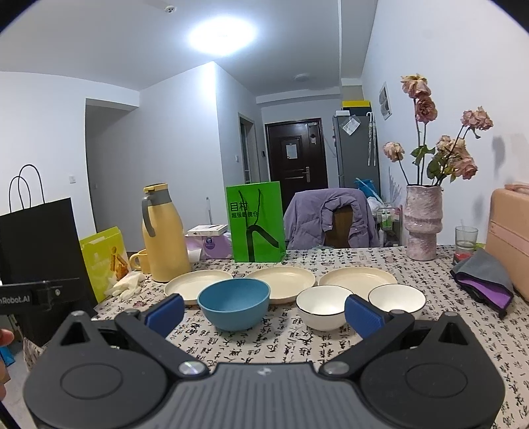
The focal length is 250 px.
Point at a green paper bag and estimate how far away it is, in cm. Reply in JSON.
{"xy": [254, 204], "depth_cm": 82.3}
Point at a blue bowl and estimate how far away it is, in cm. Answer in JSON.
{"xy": [234, 314], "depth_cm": 41.9}
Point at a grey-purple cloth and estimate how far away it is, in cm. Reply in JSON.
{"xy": [307, 218], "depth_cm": 146.1}
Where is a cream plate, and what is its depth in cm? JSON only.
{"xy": [285, 280], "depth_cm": 68.7}
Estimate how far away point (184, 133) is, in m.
3.017
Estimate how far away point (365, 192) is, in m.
2.656
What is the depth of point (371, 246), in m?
1.391
